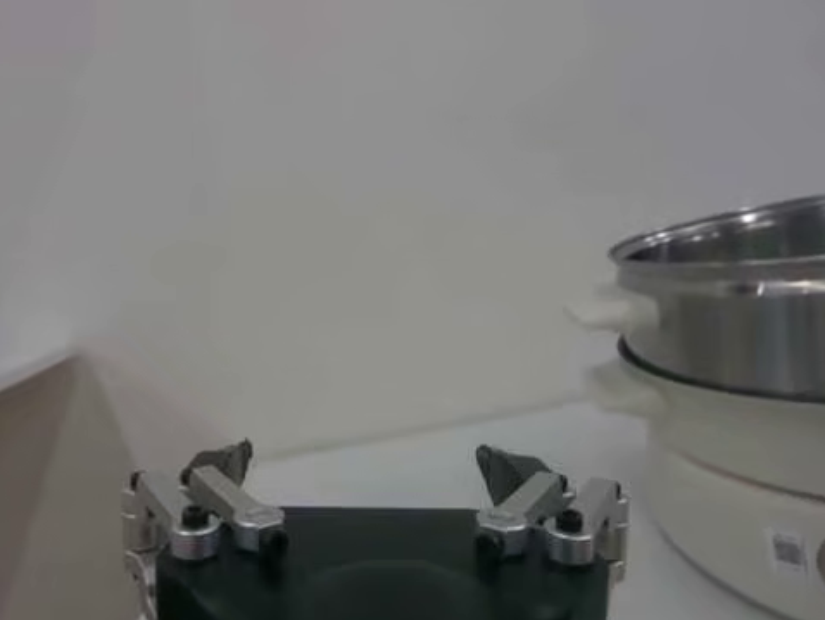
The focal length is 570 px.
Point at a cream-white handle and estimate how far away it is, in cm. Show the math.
Position in the image: (620, 311)
Edges: (574, 304), (658, 314)
Size in the image = √((658 − 574)² + (314 − 304)²) = 85 px
True size ≈ 5.4 cm
Distance = focal length × true size / size in the image = 570 × 5.4 / 85 = 36.2 cm
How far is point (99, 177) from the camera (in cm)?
72.4
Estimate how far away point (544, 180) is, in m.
0.683
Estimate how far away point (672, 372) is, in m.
0.351
